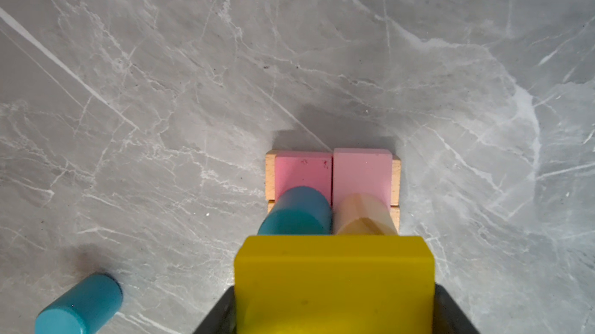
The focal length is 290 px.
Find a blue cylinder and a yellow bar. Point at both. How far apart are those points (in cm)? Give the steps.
Blue cylinder: at (69, 321), depth ≈ 15.8 cm
Yellow bar: at (326, 292), depth ≈ 8.6 cm
Difference across the image ≈ 15.2 cm
Depth difference = 15.8 - 8.6 = 7.2 cm
Distance = √(difference across the image² + depth difference²) = √(15.2² + 7.2²) = 16.8 cm
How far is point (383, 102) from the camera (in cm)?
16.8
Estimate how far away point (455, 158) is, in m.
0.171
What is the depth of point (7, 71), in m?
0.173
